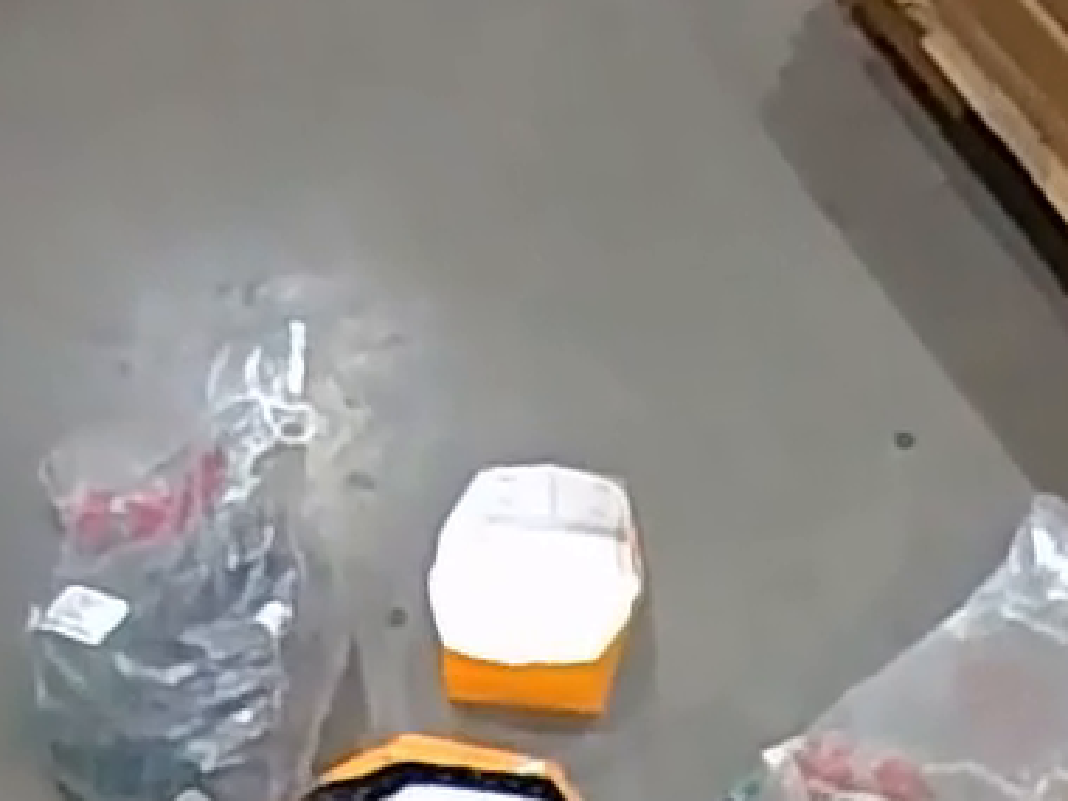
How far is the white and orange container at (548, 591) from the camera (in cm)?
160.0
